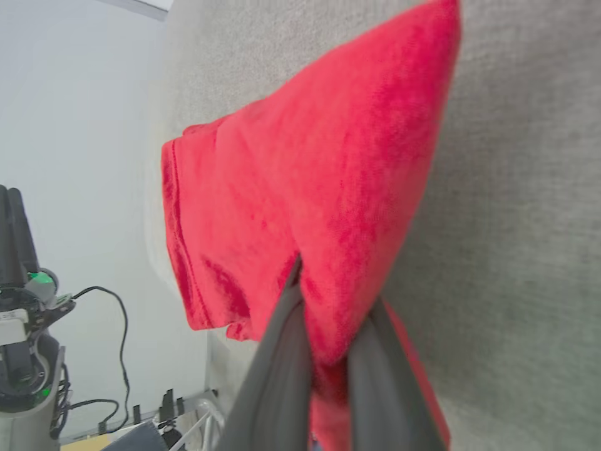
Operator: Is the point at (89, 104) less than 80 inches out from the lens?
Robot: Yes.
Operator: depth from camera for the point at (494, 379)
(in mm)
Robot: 107 millimetres.
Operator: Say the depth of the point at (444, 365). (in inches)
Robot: 4.8 inches.
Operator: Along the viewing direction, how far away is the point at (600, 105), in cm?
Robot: 7.9 centimetres.
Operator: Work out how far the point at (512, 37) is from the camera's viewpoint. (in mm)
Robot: 97 millimetres.
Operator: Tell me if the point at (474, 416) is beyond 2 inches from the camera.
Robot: Yes.
